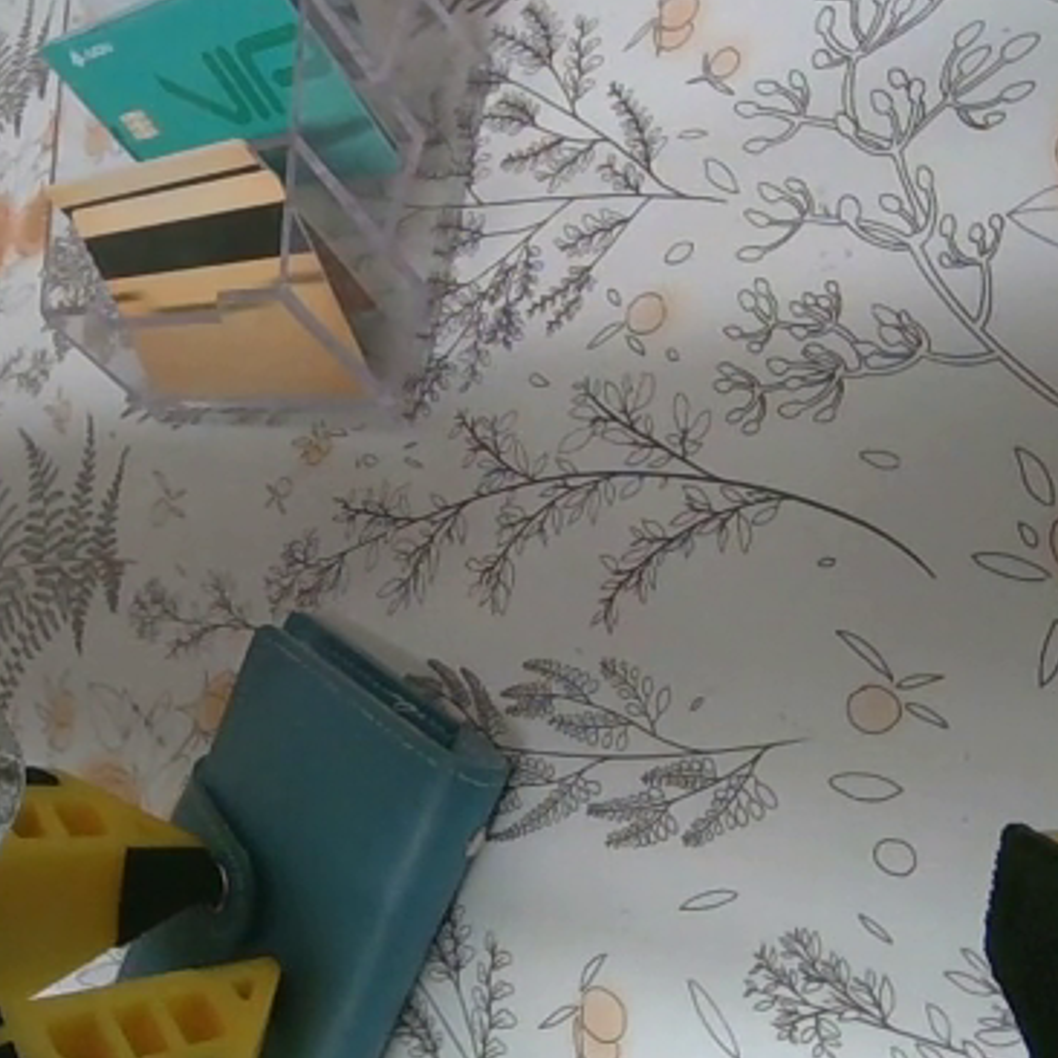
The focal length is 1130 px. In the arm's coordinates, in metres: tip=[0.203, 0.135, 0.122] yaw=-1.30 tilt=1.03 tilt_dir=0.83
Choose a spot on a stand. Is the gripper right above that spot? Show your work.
Stand: at (359, 247)
Where the gripper would land: (918, 885)
Error right in the image ≈ -0.088 m
Error up in the image ≈ 0.135 m
Image right, in the arm's axes = (cos(yaw), sin(yaw)) = (cos(-1.30), sin(-1.30)) = (0.267, -0.964)
Image up, in the arm's axes = (-sin(yaw), cos(yaw)) = (0.964, 0.267)
Move = error right × image right + error up × image up = -0.088 × (0.267, -0.964) + 0.135 × (0.964, 0.267) = (0.107, 0.121) m
New position = tip + move = (0.203, 0.135) + (0.107, 0.121) = (0.310, 0.256) m
Distance to move = √(0.107² + 0.121²) = 0.162 m
Lined up (within 0.02 m)? 0.162 ≥ 0.02, so no
